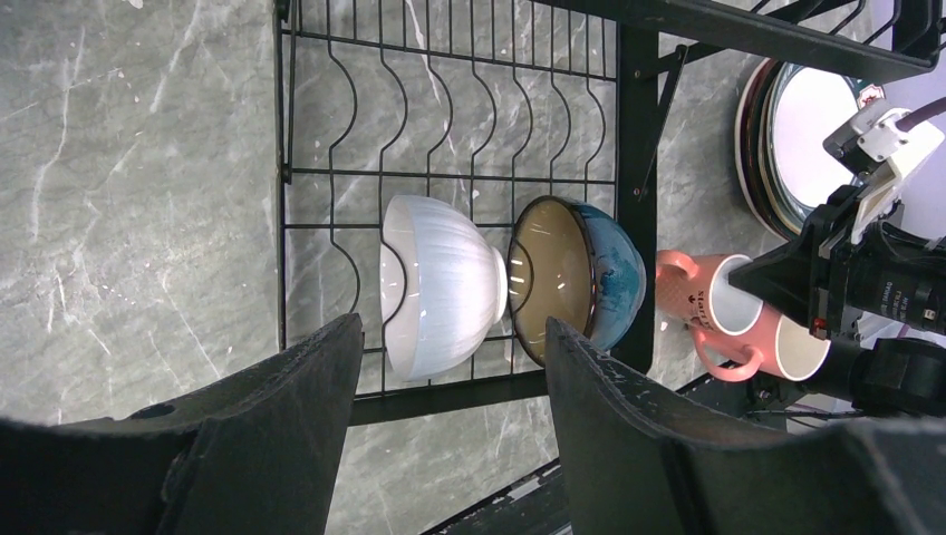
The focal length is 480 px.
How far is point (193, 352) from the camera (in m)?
0.323
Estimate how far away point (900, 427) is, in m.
0.034
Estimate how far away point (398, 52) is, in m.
0.365
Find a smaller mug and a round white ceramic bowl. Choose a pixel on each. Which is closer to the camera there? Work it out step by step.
Smaller mug: pixel (697, 298), depth ~ 40.1 cm
Round white ceramic bowl: pixel (444, 292), depth ~ 26.1 cm
Compare the depths: 26.1 < 40.1
Closer to the camera: round white ceramic bowl
